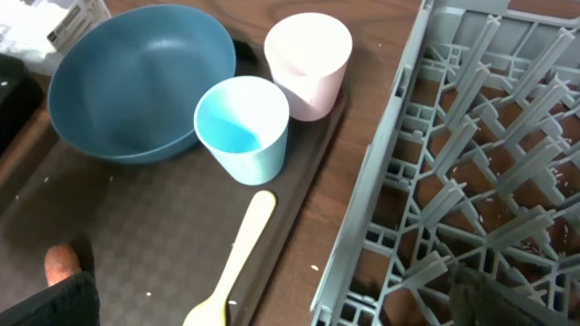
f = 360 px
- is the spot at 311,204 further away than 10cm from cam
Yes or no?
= yes
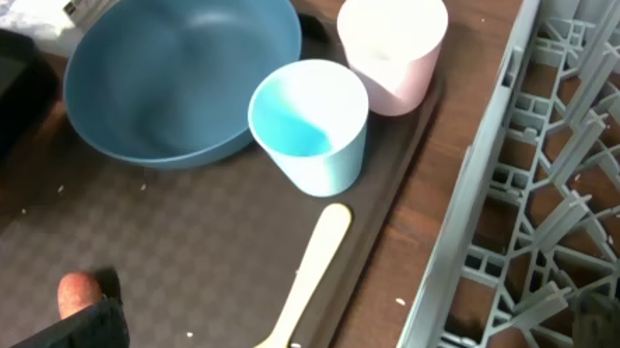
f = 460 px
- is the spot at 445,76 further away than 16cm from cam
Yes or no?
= yes
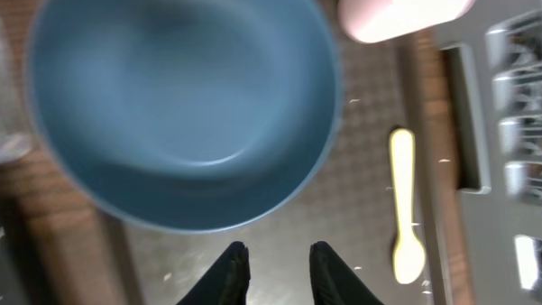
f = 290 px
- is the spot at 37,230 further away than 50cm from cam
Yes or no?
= no
